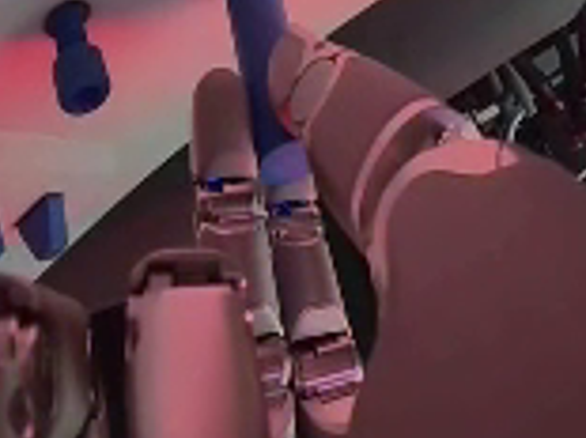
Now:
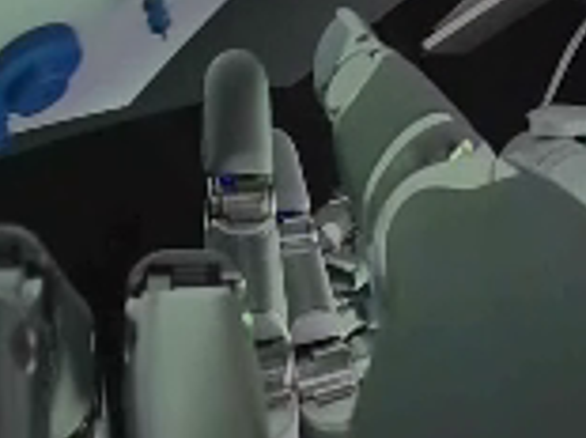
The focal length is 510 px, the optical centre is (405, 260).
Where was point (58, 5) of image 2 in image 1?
out of view
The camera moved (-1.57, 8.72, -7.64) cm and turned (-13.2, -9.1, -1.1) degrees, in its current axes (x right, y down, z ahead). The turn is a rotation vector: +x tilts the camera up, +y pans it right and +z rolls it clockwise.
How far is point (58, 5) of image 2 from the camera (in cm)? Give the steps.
Same point in image 1: out of view, so can't triangulate
Estimated depth ~ 21.5 cm
